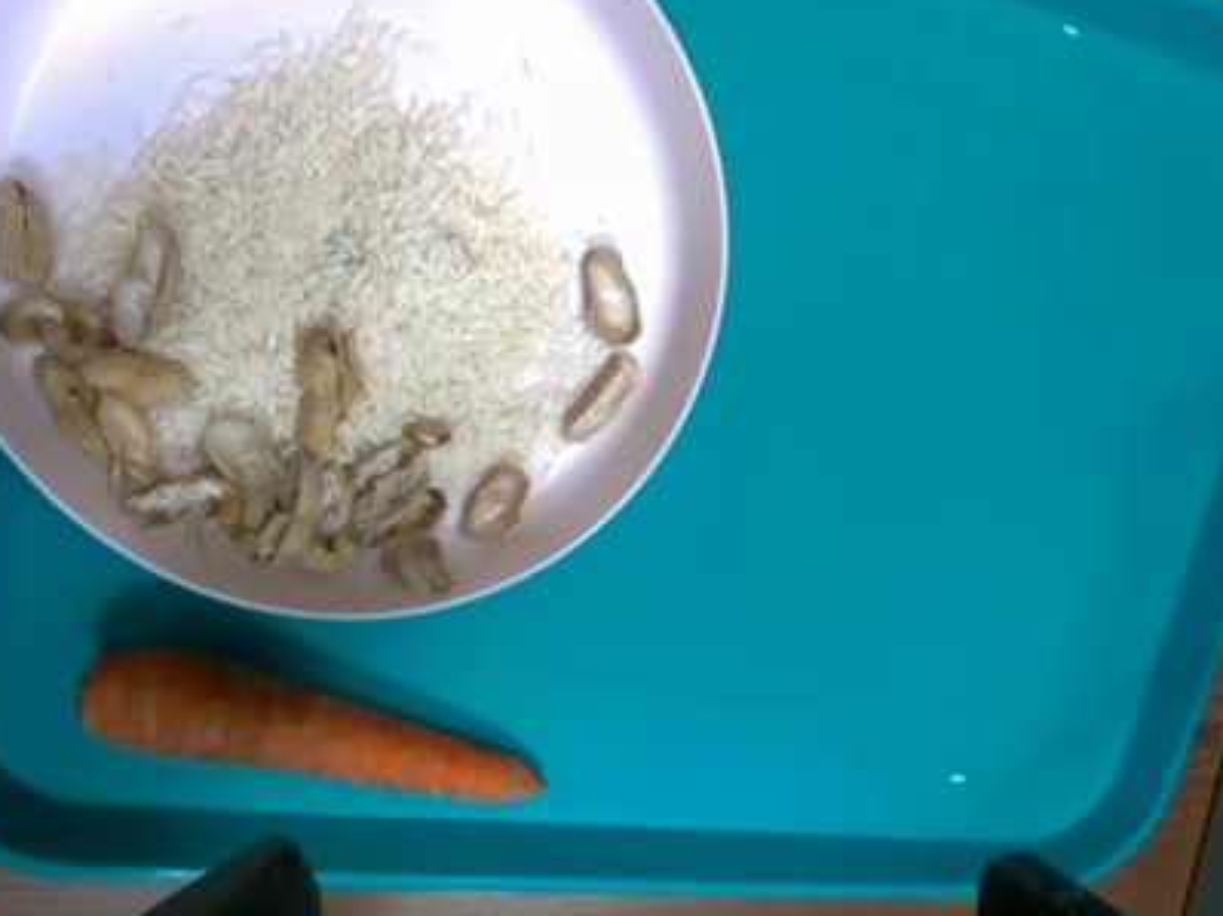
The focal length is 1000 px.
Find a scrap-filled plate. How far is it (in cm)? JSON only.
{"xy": [378, 148], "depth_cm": 24.1}
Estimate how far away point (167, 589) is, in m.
0.264
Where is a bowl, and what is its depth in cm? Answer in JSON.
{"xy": [56, 65], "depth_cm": 22.0}
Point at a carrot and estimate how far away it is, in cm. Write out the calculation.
Pixel: (173, 703)
Edge pixels: (84, 685), (538, 776)
Apparent size = √((538 − 84)² + (776 − 685)²) = 463 px
Physical size ≈ 12.5 cm
Depth = focal length × physical size ÷ apparent size = 1000 × 12.5 ÷ 463 = 27.0 cm
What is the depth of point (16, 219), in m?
0.222
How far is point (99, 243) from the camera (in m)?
0.230
